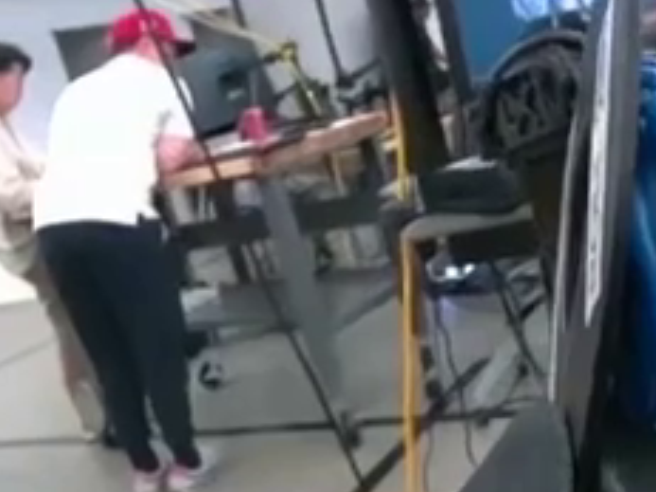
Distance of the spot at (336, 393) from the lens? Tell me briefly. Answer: 3.01m, roughly.
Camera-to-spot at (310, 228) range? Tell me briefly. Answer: Maybe 3.31m.
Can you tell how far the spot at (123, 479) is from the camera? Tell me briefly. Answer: That's 3.27m.
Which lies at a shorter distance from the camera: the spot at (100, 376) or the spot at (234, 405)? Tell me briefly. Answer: The spot at (100, 376), by the look of it.
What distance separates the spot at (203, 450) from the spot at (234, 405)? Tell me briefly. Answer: My estimate is 0.32m.
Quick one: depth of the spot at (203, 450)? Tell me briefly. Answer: Roughly 3.27m from the viewpoint.
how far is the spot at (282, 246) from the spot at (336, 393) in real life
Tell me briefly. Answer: Estimated: 0.51m.
